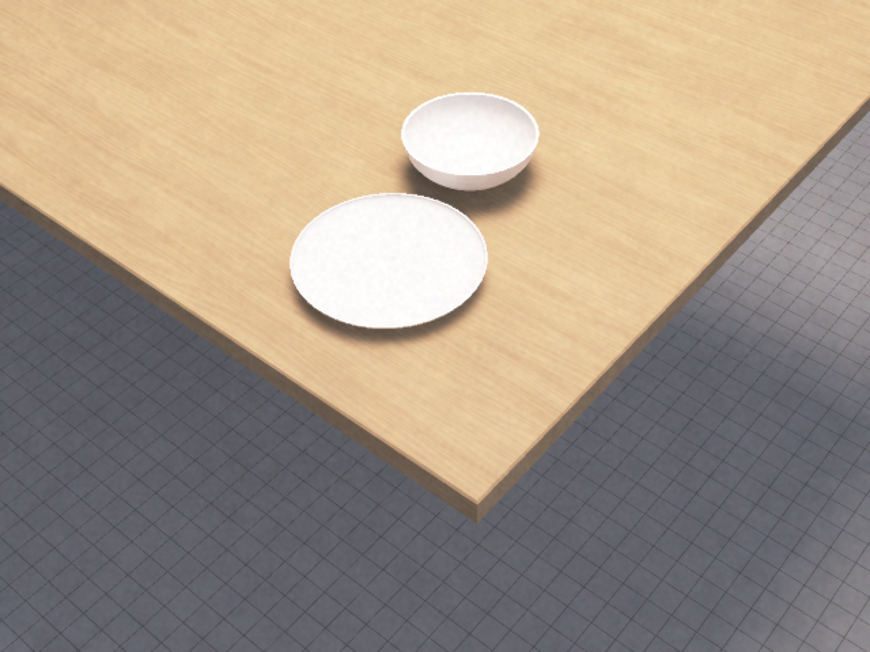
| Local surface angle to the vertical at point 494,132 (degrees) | 48 |
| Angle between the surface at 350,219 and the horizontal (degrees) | 22 |
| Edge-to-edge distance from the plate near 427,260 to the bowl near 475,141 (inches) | 0.7 |
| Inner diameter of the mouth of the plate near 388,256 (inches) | 7.1 |
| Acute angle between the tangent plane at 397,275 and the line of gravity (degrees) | 90 |
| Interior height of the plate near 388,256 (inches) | 0.5 |
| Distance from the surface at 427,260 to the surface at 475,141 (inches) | 7.3 |
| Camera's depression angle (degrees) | 46 |
